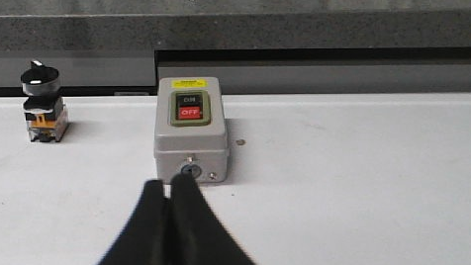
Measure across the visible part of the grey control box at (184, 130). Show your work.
True size ≈ 5.5 cm
Edge pixels: (155, 130), (226, 130)
Size in the image = 226 − 155 = 71 px
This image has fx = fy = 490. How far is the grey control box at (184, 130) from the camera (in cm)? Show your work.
Depth = focal length × true size ÷ size in the image = 490 × 5.5 ÷ 71 = 38.0 cm
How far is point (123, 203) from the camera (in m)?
0.38
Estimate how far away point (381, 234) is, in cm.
34.3
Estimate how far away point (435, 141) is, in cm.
44.0
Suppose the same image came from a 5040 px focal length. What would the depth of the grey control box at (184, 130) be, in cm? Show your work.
Depth = focal length × true size ÷ size in the image = 5040 × 5.5 ÷ 71 = 390.4 cm
